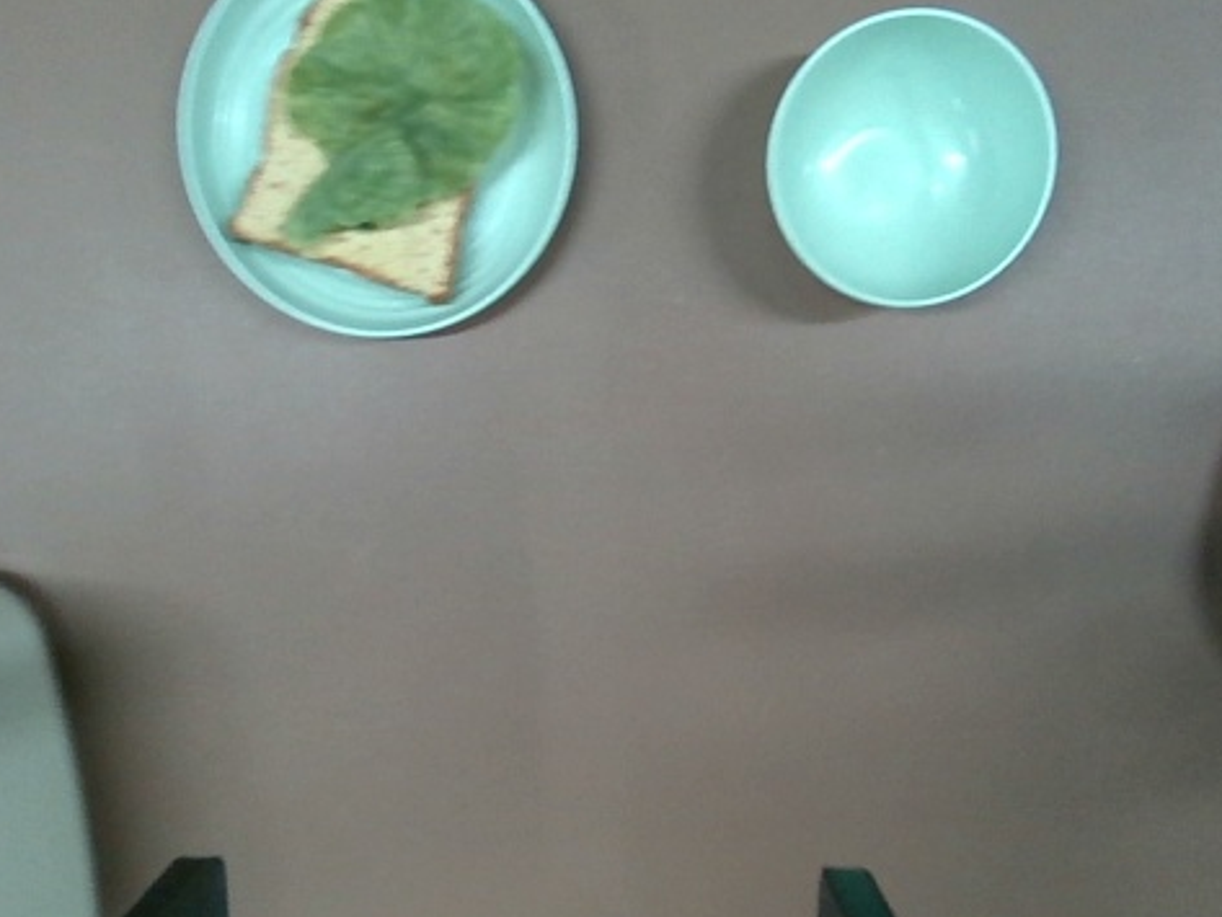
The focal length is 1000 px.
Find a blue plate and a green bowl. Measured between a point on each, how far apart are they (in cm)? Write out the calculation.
Blue plate: at (249, 27), depth ≈ 49.8 cm
Green bowl: at (915, 143), depth ≈ 50.4 cm
Gap in the image plane ≈ 34.0 cm
Depth gap = 50.4 - 49.8 = 0.6 cm
Total distance = √(gap in the image plane² + depth gap²) = √(34.0² + 0.6²) = 34.0 cm
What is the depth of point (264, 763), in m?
0.578
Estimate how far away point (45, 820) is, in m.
0.531
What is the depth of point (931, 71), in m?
0.482
